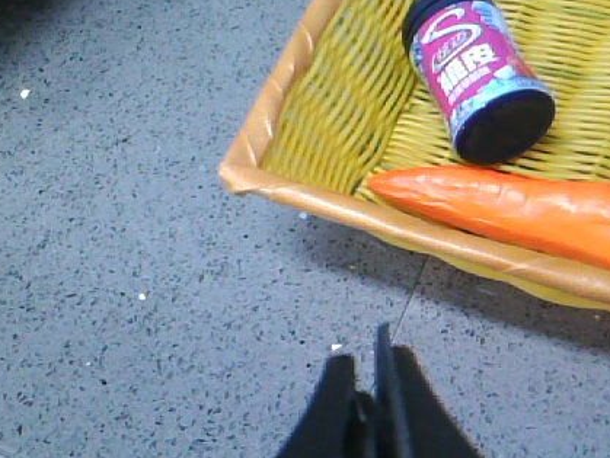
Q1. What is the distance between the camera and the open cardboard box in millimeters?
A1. The camera can't see the open cardboard box from here.

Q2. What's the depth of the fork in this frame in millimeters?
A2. The camera can't see the fork from here.

